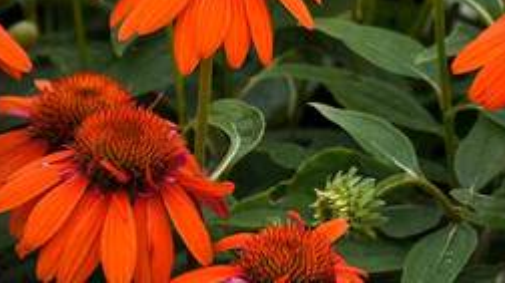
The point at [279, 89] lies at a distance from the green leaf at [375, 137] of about 16.0 centimetres.
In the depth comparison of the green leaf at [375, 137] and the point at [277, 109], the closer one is the green leaf at [375, 137].
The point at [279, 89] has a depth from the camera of 96.0 centimetres.
